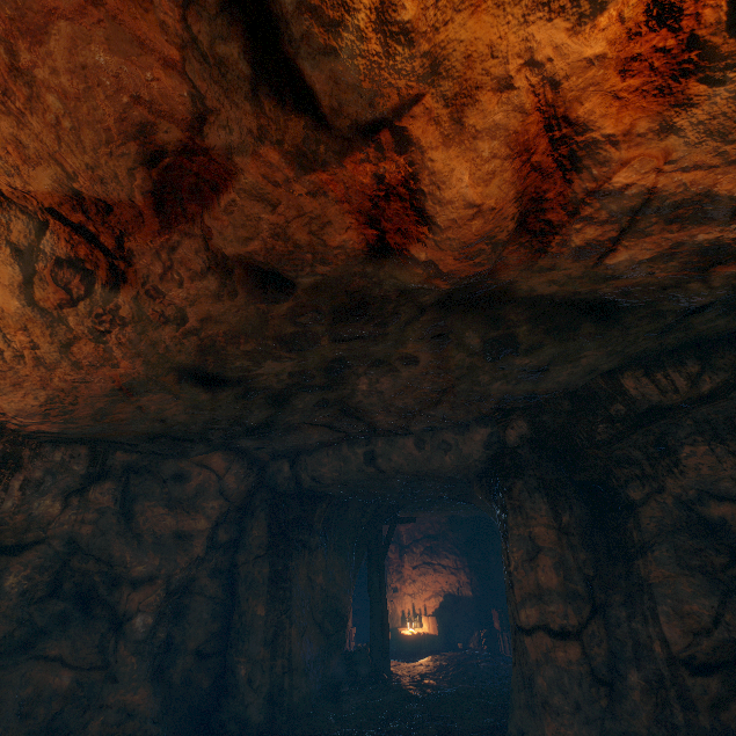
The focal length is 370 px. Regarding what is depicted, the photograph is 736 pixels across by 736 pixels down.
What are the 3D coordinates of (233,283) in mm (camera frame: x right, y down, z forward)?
(-1246, -784, 3432)

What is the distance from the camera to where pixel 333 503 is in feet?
35.2

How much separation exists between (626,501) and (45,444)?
9.88 m

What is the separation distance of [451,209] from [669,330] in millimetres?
4131

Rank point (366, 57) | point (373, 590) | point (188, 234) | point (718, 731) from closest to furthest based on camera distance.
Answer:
point (366, 57) → point (188, 234) → point (718, 731) → point (373, 590)

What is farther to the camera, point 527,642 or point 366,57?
point 527,642

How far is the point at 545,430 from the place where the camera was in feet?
22.5

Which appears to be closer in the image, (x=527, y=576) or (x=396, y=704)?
(x=527, y=576)

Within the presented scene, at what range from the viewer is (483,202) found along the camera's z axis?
96.6 inches

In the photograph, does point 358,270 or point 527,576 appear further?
point 527,576

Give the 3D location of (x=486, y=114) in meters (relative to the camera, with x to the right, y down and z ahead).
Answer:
(0.70, -1.49, 2.18)

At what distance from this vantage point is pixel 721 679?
4.89 m

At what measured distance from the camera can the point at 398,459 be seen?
823 cm

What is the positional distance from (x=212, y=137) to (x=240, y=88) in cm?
38

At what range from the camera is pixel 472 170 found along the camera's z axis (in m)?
2.36

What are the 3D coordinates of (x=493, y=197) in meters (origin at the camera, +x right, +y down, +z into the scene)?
(0.83, -1.13, 2.46)

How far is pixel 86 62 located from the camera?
2051mm

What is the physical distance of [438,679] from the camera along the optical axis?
34.1 feet

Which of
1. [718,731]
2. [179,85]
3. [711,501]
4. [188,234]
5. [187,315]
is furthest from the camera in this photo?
[711,501]

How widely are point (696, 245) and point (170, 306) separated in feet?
15.2

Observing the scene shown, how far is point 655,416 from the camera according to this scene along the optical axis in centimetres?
574

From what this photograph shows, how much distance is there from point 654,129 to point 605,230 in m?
0.80

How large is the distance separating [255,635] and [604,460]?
778cm
